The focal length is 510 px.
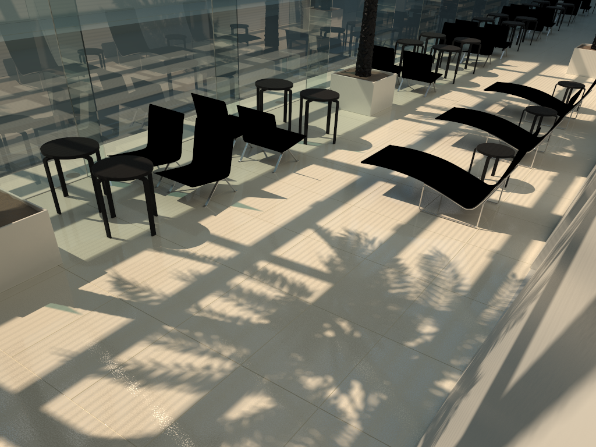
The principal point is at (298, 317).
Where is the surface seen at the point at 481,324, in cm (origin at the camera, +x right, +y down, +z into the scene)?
(183, 7, 507)

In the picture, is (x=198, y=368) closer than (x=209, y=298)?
Yes

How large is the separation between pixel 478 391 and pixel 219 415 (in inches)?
99.1

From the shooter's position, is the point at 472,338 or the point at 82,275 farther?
the point at 82,275

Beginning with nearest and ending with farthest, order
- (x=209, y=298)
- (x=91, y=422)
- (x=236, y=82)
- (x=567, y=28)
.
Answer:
(x=91, y=422) < (x=209, y=298) < (x=236, y=82) < (x=567, y=28)

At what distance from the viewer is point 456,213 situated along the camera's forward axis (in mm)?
7005

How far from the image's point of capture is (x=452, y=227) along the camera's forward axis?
6.68 metres

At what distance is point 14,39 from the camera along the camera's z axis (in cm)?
592

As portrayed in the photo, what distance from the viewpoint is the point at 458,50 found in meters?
12.2

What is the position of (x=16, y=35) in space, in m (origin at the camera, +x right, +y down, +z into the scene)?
(-3.29, -3.29, 5.91)

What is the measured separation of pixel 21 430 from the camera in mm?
3816

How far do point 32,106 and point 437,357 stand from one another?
579 cm

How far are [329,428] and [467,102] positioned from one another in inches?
397

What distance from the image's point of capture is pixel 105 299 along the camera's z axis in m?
5.13

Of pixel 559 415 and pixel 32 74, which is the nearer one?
pixel 559 415

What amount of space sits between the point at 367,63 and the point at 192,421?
29.2 feet

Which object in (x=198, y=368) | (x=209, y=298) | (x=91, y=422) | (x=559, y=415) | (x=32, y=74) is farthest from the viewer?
(x=32, y=74)

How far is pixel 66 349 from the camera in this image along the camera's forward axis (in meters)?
4.53

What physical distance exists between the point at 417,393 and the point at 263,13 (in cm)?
794

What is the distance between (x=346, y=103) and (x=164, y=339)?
7.71m

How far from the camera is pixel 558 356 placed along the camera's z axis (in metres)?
0.92

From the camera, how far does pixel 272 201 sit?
23.2 ft

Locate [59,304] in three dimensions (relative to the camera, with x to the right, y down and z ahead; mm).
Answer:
(-2369, -131, 5031)
